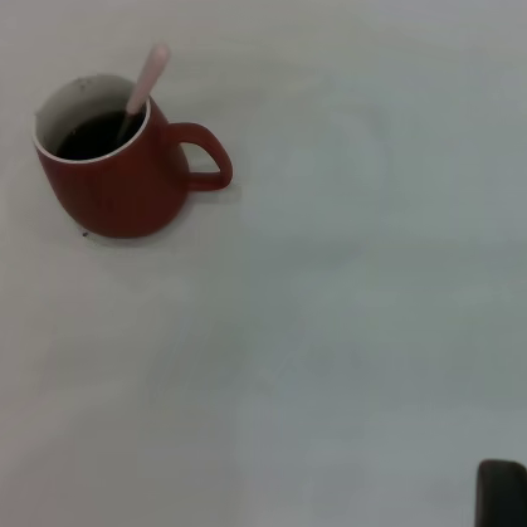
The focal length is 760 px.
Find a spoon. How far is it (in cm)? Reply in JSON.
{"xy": [140, 98], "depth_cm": 51.3}
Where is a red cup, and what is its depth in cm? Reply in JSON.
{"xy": [125, 193], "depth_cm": 52.3}
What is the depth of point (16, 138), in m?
0.61
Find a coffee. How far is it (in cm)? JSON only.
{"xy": [92, 140], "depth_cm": 55.2}
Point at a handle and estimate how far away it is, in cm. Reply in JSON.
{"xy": [195, 133], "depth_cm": 53.4}
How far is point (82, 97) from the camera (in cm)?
54.0
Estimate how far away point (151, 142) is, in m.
0.51
